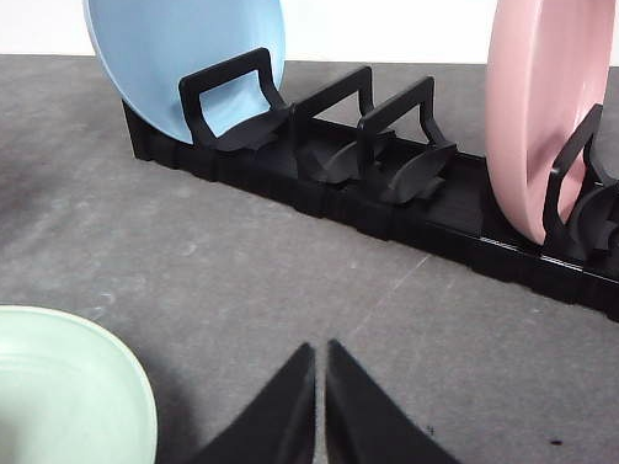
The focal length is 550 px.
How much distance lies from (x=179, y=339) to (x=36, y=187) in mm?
230

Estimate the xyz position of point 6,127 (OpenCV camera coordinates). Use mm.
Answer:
(-300, -104, 560)

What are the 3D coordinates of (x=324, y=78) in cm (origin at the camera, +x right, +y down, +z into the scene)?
(1.7, -18.1, 65.4)

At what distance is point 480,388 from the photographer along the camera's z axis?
0.265 m

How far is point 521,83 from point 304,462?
7.90 inches

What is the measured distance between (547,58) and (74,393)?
0.324 m

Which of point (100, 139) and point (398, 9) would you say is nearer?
point (100, 139)

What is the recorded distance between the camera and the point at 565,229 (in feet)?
1.014

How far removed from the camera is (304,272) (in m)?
0.345

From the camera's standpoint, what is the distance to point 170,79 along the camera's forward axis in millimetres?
458

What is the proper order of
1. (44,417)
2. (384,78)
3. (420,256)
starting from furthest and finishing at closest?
(384,78) → (420,256) → (44,417)

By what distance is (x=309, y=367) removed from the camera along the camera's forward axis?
11.0cm

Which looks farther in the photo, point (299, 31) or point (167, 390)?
point (299, 31)

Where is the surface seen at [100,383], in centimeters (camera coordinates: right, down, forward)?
(-9.7, 7.0, 26.1)

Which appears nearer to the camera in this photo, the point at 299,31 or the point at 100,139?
the point at 100,139

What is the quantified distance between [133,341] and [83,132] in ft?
1.022

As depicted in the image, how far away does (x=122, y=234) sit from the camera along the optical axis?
389mm

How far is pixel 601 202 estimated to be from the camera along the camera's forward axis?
1.182 ft

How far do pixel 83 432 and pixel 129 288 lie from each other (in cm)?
10.7

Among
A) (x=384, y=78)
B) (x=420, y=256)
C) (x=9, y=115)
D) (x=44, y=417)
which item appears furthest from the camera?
(x=384, y=78)

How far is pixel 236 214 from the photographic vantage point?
0.405 meters

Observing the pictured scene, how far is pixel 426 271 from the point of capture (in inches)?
13.46

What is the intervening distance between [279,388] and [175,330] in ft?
0.715
